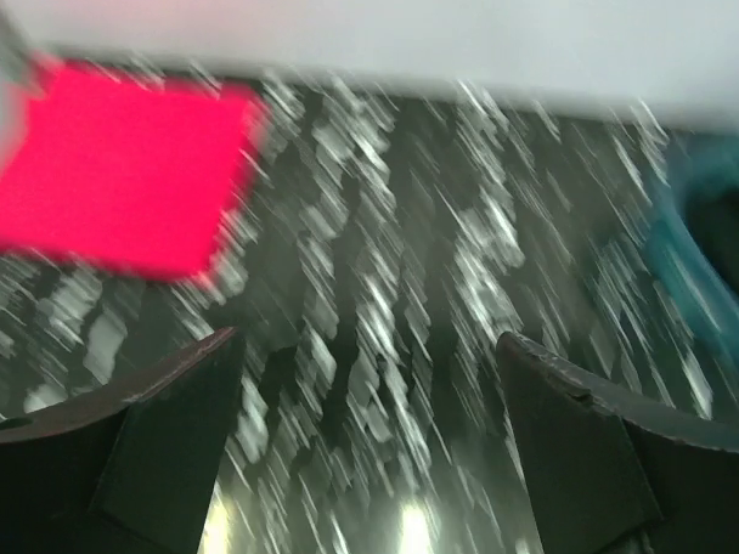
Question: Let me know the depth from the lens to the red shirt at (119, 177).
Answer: 504mm.

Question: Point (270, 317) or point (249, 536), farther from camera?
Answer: Point (270, 317).

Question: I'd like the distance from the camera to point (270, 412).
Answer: 421mm.

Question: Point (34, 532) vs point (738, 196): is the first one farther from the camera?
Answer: No.

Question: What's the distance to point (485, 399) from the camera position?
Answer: 440mm.

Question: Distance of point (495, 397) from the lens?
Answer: 441mm.

